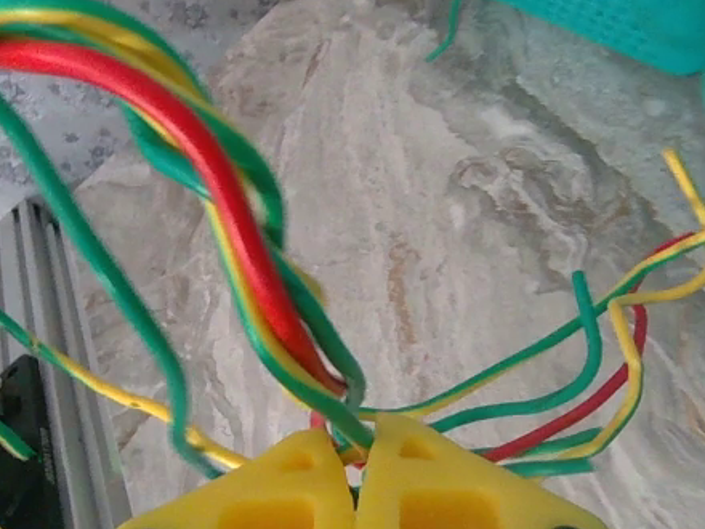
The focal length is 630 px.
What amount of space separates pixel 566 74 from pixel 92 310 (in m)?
0.374

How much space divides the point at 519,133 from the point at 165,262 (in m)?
0.267

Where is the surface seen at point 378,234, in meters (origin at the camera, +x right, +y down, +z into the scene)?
(0.015, -0.018, 0.370)

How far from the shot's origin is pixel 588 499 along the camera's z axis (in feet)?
0.832

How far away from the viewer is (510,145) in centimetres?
35.3

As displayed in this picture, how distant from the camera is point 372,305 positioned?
1.146 ft

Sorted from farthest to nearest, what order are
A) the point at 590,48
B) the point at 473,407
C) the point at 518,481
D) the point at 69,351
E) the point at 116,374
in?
the point at 69,351 → the point at 116,374 → the point at 590,48 → the point at 473,407 → the point at 518,481

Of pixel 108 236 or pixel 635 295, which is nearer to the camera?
pixel 635 295

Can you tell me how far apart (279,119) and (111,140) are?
0.250 metres

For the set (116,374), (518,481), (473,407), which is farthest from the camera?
(116,374)

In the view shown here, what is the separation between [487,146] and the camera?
0.360m

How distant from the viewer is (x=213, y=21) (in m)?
0.603

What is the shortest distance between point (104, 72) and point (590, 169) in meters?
0.294

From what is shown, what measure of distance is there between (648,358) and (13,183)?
1.940 ft

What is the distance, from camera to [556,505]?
0.070 meters

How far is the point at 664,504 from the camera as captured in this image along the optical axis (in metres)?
0.240

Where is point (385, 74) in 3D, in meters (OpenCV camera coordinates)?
(0.023, -0.135, 0.437)

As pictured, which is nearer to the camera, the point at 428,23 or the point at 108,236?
the point at 428,23

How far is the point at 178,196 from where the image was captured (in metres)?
0.492

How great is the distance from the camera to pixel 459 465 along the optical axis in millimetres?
79

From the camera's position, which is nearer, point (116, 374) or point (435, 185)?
point (435, 185)

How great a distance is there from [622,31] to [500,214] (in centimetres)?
10.9

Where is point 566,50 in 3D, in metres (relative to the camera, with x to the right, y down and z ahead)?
(0.127, -0.127, 0.364)
